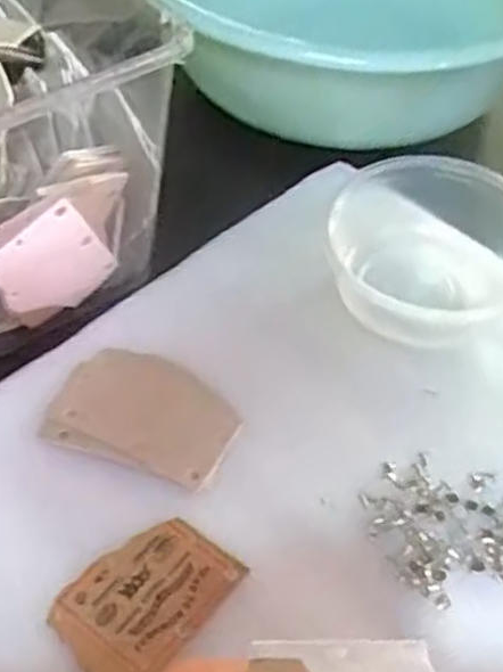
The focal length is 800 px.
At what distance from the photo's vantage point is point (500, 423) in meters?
0.38

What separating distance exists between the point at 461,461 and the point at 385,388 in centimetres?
5.3

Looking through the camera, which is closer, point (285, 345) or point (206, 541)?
point (206, 541)

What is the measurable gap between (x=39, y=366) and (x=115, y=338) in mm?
40

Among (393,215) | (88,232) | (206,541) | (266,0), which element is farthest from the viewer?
(266,0)

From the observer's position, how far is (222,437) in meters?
0.37

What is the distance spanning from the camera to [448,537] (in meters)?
0.34

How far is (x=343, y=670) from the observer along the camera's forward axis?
0.726 feet

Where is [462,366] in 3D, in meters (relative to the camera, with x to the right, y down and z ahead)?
(0.107, 0.016, 0.402)

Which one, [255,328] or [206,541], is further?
[255,328]

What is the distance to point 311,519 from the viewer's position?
34.7 cm

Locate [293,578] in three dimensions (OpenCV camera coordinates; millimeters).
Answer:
(18, 102, 330)

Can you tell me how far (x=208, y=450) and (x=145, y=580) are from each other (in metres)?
0.07

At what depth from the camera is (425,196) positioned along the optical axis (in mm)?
446

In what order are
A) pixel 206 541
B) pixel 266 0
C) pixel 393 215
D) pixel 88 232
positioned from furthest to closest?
1. pixel 266 0
2. pixel 393 215
3. pixel 88 232
4. pixel 206 541

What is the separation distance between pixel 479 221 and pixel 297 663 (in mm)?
307

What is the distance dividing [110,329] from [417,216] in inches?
7.02

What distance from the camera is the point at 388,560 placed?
33.5 centimetres

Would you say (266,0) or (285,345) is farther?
(266,0)

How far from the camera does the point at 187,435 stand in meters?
0.36

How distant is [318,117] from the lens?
51.0cm

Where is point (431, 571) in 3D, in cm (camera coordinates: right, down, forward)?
(7.7, 10.0, 33.2)

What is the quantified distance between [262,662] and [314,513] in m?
0.13
